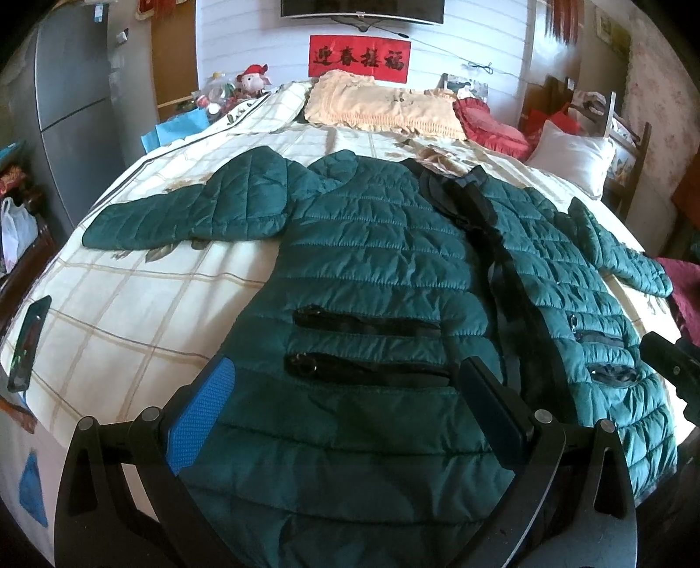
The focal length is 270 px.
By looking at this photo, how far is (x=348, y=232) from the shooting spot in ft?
0.872

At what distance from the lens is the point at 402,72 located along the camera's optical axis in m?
0.972

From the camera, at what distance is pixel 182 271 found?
0.872 feet

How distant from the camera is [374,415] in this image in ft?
0.461

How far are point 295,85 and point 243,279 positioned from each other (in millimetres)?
1056

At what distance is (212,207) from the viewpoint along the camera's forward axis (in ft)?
0.968

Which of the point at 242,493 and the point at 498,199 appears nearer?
the point at 242,493

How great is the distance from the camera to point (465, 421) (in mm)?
132

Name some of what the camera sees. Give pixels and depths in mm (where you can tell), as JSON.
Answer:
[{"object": "dark green quilted jacket", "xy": [372, 271], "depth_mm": 231}, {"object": "phone", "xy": [29, 345]}, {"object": "bed", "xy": [131, 306], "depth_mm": 226}]

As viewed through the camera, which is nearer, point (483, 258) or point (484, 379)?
point (484, 379)

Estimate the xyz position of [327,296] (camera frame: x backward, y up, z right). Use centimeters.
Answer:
(-21.4, -0.8, -1.5)

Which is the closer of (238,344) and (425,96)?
(238,344)

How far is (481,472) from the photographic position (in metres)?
0.108

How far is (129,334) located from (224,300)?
0.113m

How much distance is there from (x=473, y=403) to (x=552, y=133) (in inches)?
50.61

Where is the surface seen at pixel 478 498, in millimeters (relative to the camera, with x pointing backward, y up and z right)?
(-98, -115, 71)

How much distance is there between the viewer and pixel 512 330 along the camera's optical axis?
7.35 inches

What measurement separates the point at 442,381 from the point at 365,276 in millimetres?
109
